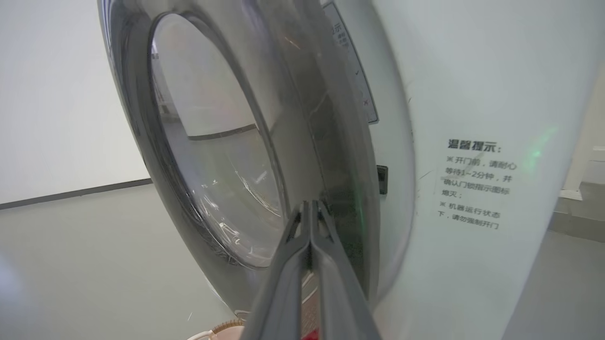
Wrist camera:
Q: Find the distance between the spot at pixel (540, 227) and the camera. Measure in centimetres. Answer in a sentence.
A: I'd say 11.0 centimeters.
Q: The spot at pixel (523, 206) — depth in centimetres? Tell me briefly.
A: Somewhere near 11.2 centimeters.
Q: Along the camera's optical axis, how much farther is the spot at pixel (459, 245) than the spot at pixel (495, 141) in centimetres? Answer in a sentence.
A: That's about 3.1 centimeters.
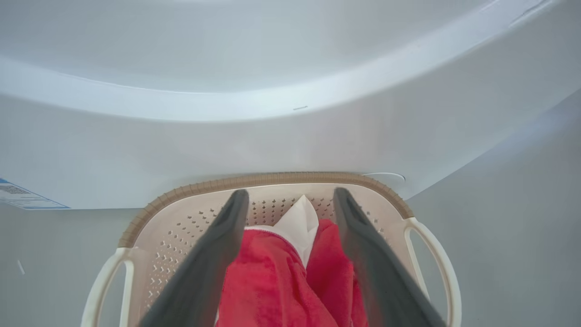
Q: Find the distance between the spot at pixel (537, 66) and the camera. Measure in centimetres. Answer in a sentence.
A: I'd say 16.6 centimeters.
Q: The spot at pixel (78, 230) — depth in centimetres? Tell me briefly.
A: Somewhere near 32.8 centimeters.
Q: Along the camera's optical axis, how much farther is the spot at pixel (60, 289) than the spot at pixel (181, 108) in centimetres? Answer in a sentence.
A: That's about 12.2 centimeters.
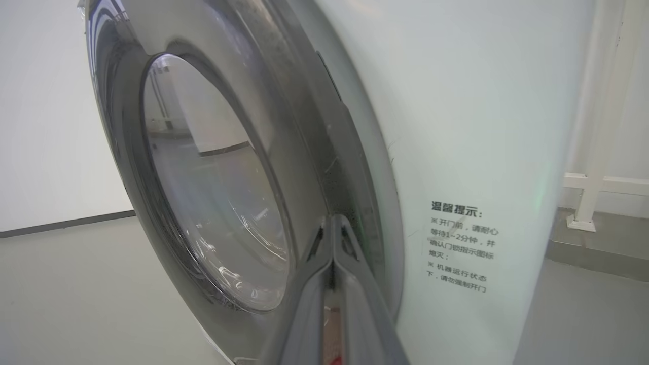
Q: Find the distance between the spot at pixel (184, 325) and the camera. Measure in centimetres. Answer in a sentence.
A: I'd say 77.6 centimeters.
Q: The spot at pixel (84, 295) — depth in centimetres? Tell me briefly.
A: Somewhere near 98.9 centimeters.
